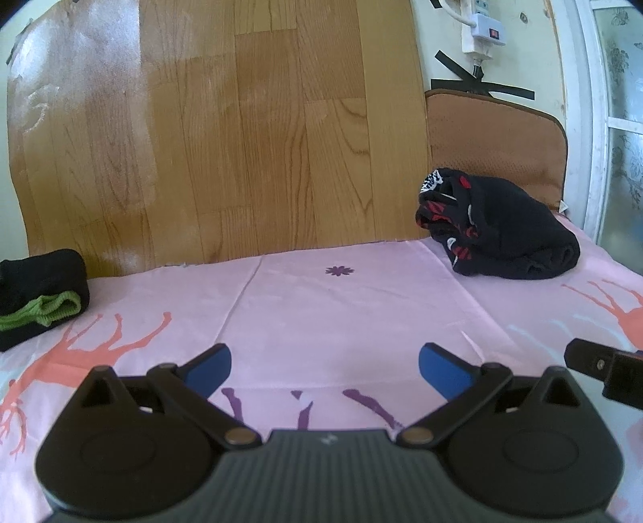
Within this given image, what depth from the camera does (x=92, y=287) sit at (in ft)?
1.214

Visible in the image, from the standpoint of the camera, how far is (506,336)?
0.215 metres

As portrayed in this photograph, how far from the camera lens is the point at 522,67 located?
0.347 meters

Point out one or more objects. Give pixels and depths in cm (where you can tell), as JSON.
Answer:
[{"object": "power strip", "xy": [480, 28]}, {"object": "green band", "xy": [41, 301]}, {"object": "wood-pattern board", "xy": [225, 133], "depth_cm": 36.1}, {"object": "pink bed sheet", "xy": [345, 305], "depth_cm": 28.7}]

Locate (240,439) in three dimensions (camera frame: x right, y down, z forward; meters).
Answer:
(-0.019, 0.037, 0.059)

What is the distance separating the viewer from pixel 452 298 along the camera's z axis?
0.910 feet

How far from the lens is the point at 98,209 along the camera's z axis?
1.247 ft

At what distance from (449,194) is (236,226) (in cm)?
29.9

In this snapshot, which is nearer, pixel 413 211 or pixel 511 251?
pixel 511 251

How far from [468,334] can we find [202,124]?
0.406 m

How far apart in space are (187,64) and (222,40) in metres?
0.058

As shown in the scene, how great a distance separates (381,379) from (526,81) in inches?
21.61

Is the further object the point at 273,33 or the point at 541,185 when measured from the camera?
the point at 541,185

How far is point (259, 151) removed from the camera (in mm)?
378

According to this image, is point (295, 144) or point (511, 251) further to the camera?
point (295, 144)

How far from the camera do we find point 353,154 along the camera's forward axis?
39.1 cm

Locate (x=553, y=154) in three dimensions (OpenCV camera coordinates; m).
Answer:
(0.427, -0.232, 0.410)

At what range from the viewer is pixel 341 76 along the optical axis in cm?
34.2
